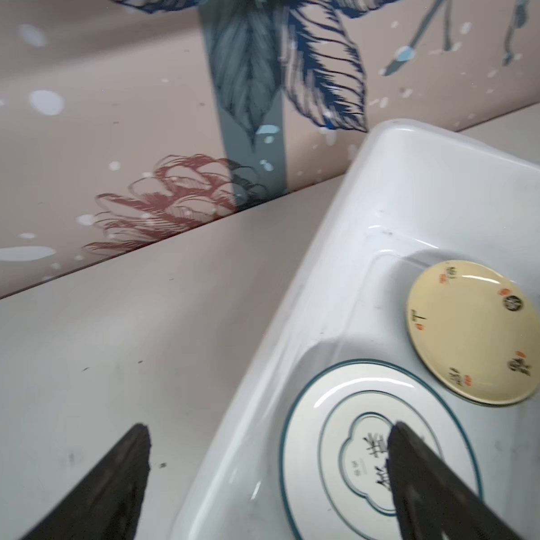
**In 3D, how far are the fingertips from the plastic bin at <444, 196>?**
0.358 metres

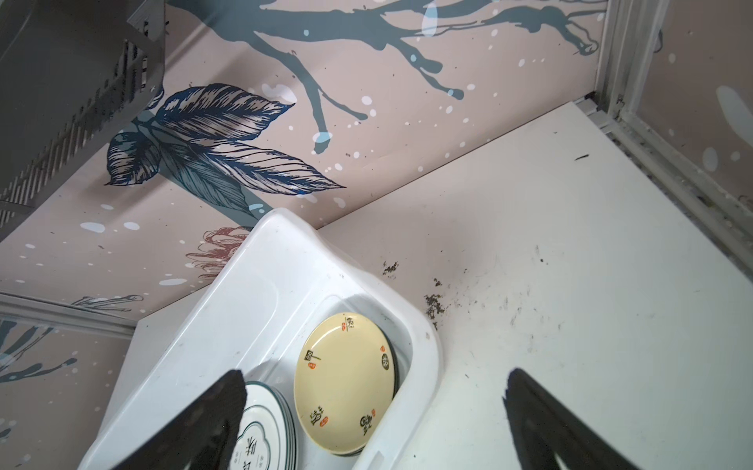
**In 3D, how far are the fingertips from the pale yellow plate at <344, 382>?**
0.304 metres

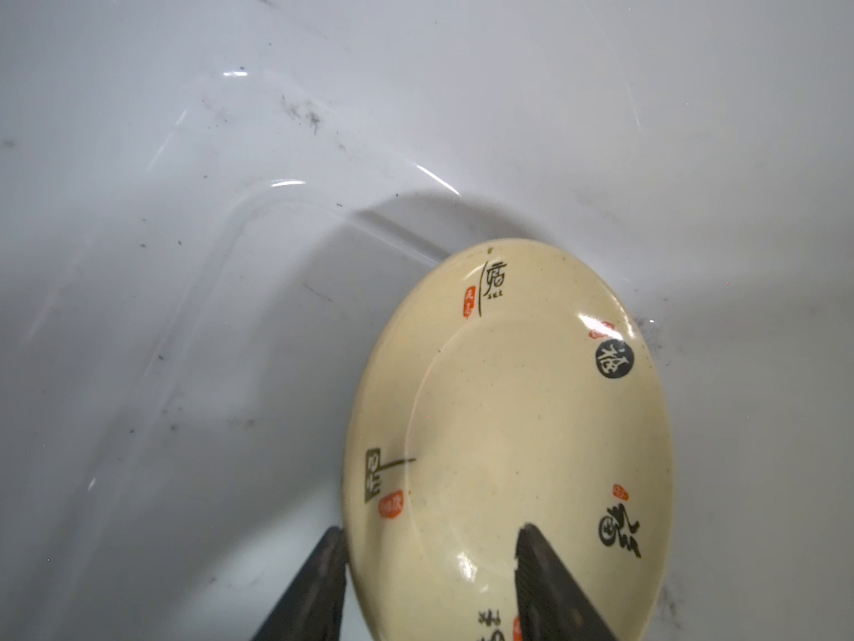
**In 3D, how far are the fingertips from the pale yellow plate at <507, 443>?**
0.058 metres

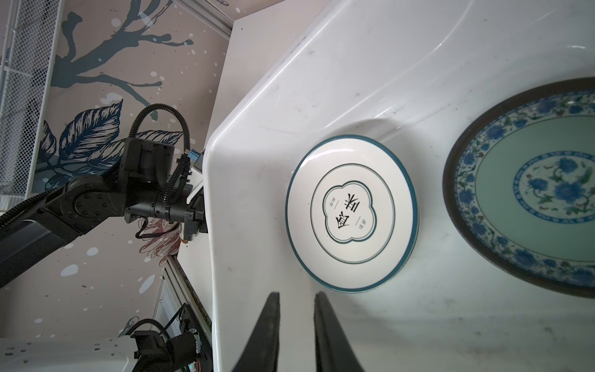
**In 3D, how far are the fingertips from the emblem plate at <351, 214>?**
0.184 metres

